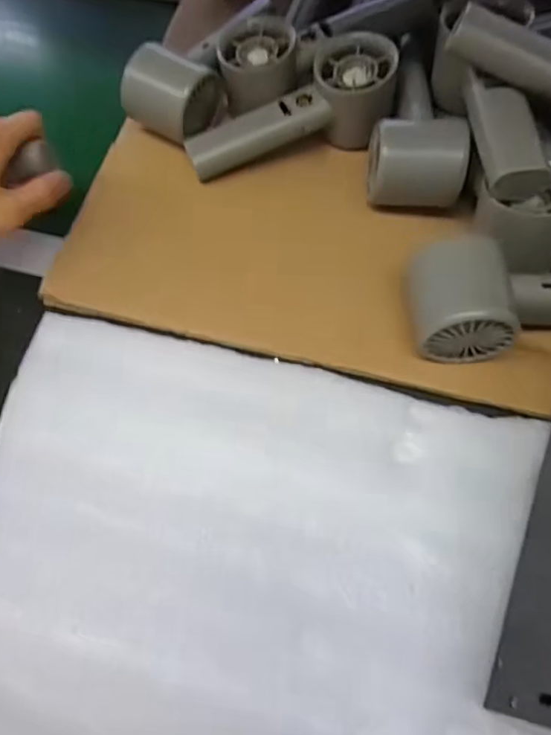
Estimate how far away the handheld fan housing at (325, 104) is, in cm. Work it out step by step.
Edge pixels: (199, 180), (393, 42)
Actual size: about 17.5 cm
Size in pixels = sqrt((393 - 199)^2 + (180 - 42)^2) = 238 px
Focal length: about 570 px
Distance from the camera = focal length * actual size / size in pixels = 570 * 17.5 / 238 = 41.9 cm
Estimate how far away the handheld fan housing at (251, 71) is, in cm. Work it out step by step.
Edge pixels: (252, 17), (252, 110)
Actual size: about 6.8 cm
Size in pixels = 110 - 17 = 93 px
Distance from the camera = focal length * actual size / size in pixels = 570 * 6.8 / 93 = 41.7 cm
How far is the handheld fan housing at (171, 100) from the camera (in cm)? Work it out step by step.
Edge pixels: (123, 73), (215, 115)
Actual size: about 7.7 cm
Size in pixels = sqrt((215 - 123)^2 + (115 - 73)^2) = 101 px
Distance from the camera = focal length * actual size / size in pixels = 570 * 7.7 / 101 = 43.5 cm
